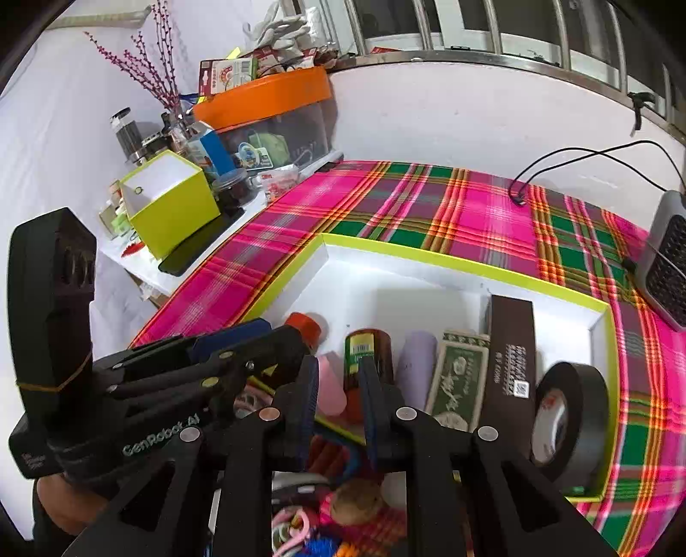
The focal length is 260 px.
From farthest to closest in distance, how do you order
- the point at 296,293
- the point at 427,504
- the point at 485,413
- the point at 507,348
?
the point at 296,293 > the point at 507,348 > the point at 485,413 > the point at 427,504

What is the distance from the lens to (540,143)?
33.6 centimetres

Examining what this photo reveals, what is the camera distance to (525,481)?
0.043 m

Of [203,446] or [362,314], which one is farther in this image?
[362,314]

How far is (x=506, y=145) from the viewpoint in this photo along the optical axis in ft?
1.258

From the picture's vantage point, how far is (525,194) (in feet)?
0.995

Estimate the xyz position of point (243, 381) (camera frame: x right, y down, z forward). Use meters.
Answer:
(-0.046, 0.041, 0.115)

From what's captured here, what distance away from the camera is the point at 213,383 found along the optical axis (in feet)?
0.284

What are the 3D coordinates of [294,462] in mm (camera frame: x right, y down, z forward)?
(-13, 48, 65)

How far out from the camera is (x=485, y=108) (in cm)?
35.3

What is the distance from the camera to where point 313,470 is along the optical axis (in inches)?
5.59

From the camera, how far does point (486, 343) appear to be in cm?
14.1

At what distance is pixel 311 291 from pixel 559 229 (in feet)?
1.030

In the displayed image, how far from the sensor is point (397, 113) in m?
0.454

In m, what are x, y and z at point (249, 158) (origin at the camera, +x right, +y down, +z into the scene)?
(-0.194, -0.289, 0.484)

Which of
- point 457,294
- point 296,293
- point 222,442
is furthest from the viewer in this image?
point 296,293

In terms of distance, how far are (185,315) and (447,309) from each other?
0.276 meters

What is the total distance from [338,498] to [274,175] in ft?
1.479

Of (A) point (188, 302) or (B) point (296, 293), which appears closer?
(B) point (296, 293)

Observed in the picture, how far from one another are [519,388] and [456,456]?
9.2 centimetres

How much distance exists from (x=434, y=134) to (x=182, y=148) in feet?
2.270

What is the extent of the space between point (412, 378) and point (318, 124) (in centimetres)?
55.4

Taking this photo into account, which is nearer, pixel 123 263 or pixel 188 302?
pixel 188 302
